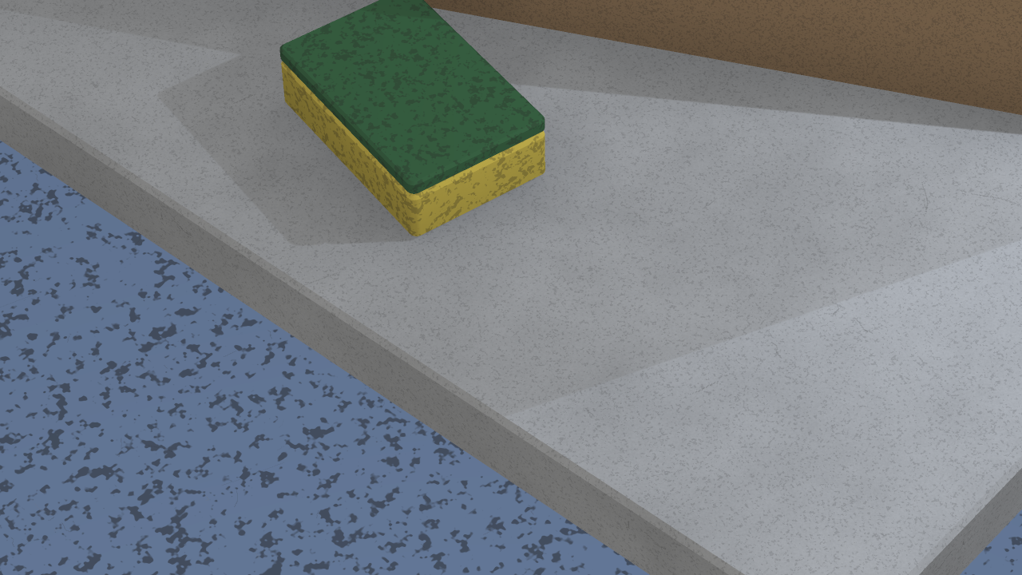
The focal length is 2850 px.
**For this image, determine the depth of the surface at x=532, y=21.**
roughly 1.043 m

**Give me the depth of the surface at x=631, y=169.**
roughly 0.993 m

**i need the depth for the sponge near x=413, y=112**
roughly 0.975 m

